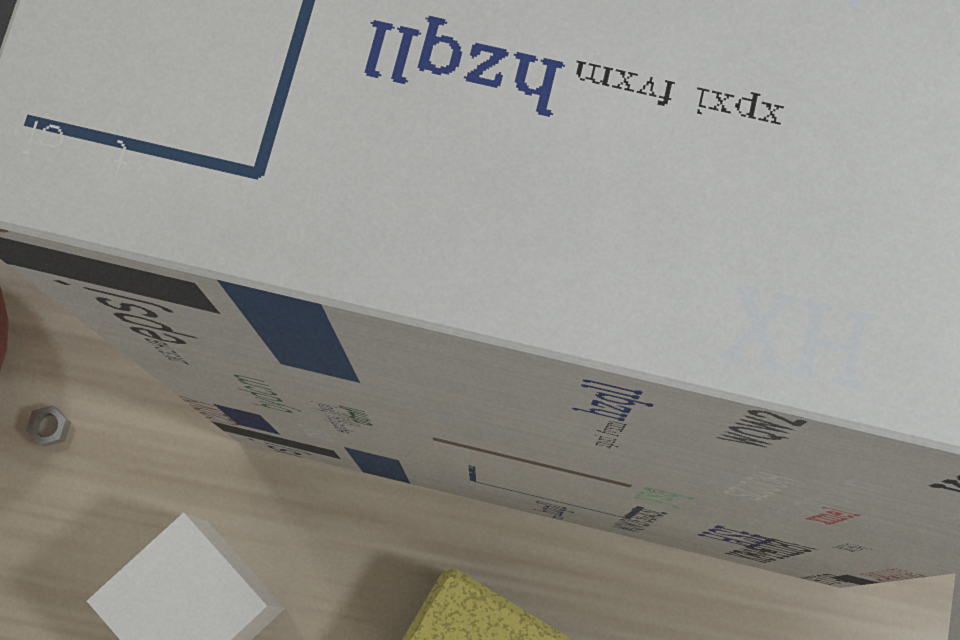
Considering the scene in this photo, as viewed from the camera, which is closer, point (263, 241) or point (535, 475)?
point (263, 241)

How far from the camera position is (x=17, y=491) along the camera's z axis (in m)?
0.369

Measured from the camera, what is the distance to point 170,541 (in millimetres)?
335

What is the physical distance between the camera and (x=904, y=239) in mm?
167

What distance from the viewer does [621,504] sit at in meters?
0.296

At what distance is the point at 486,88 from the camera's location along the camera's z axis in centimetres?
17.2

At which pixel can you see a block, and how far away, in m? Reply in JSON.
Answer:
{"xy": [186, 590], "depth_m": 0.332}

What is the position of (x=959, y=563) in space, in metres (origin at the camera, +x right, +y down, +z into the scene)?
(0.090, 0.046, 0.257)

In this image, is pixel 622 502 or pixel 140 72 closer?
pixel 140 72

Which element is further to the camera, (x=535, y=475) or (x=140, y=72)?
(x=535, y=475)

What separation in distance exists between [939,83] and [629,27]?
0.130 feet

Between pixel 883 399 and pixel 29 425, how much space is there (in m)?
0.266

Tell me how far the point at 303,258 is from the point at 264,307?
13 mm

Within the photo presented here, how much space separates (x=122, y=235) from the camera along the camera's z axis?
16.8cm

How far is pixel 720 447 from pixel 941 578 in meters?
0.194

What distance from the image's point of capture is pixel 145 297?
0.191 m

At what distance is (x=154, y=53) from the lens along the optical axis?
17.3 cm

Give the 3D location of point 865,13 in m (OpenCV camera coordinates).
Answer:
(0.049, -0.039, 0.174)
